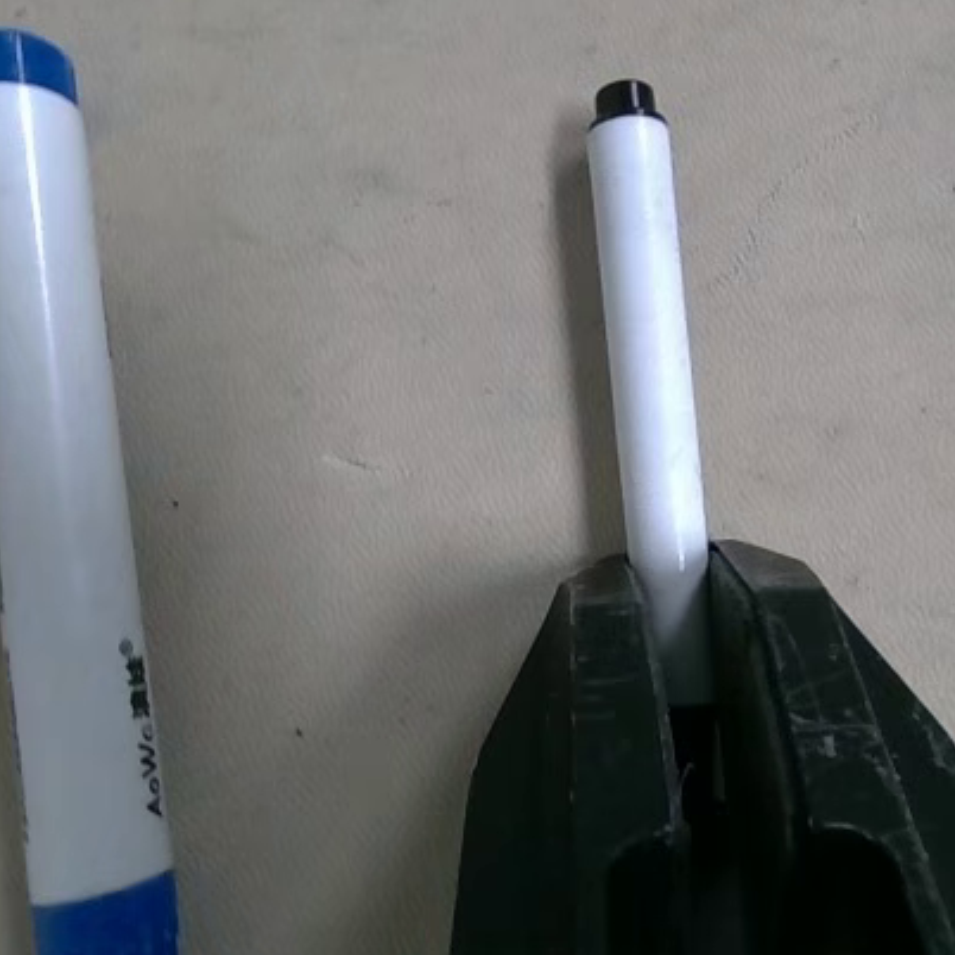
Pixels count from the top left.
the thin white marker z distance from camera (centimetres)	10
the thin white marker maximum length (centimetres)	7
